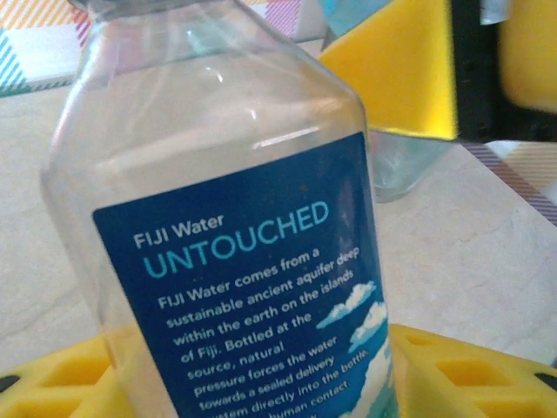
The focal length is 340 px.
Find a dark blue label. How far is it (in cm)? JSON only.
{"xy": [246, 269], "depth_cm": 4.8}
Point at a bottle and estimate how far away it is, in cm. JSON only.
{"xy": [205, 180], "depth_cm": 4.7}
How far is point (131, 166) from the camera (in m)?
0.048
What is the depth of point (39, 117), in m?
0.484
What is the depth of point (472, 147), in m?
0.715
